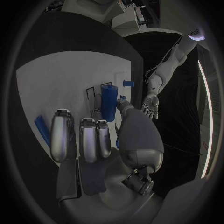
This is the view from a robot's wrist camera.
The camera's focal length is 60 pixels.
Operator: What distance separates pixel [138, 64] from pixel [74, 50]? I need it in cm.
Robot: 46.6 cm.
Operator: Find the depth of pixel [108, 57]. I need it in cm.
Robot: 16.3 cm.
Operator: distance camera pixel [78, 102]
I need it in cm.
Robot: 11.9 cm.
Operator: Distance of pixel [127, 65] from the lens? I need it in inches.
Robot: 10.5 in.
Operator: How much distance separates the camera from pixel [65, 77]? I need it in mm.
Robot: 90 mm.
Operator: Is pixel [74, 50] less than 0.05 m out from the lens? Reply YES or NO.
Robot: NO.
